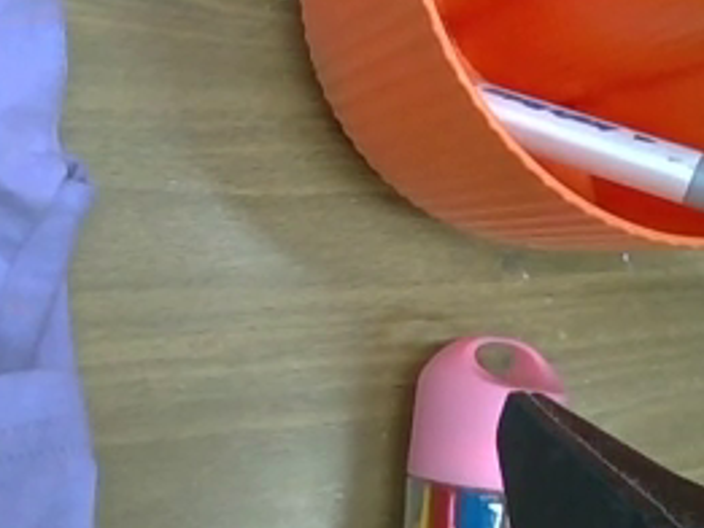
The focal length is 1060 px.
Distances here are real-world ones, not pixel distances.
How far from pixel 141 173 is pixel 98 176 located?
1.2cm

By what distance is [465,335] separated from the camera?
1.004 feet

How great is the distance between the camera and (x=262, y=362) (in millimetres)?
302

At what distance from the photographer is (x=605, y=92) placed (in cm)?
28.5

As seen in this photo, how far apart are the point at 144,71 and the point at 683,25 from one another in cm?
14.0

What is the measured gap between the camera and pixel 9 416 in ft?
0.758

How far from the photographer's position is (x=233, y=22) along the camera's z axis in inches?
11.84

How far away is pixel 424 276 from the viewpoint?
0.324 metres

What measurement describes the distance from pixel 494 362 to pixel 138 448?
0.102m

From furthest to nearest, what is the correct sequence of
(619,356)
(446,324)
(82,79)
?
(619,356) > (446,324) > (82,79)

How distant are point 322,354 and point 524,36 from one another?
0.345 ft

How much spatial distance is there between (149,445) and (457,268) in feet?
0.355

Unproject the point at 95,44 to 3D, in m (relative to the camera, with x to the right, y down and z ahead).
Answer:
(-0.070, -0.060, 0.285)

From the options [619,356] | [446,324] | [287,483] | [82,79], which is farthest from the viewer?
[619,356]

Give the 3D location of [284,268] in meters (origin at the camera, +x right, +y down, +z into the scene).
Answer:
(-0.020, 0.001, 0.305)

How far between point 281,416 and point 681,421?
0.463 feet

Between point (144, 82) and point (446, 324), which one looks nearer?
point (144, 82)

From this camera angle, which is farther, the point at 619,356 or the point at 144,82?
the point at 619,356

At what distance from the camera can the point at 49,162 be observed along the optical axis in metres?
0.248

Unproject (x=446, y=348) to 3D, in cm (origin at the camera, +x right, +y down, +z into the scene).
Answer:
(2.6, 2.4, 30.3)

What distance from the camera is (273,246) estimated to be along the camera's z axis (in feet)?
0.998

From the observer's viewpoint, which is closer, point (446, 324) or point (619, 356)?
point (446, 324)

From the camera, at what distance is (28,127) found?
0.243 metres
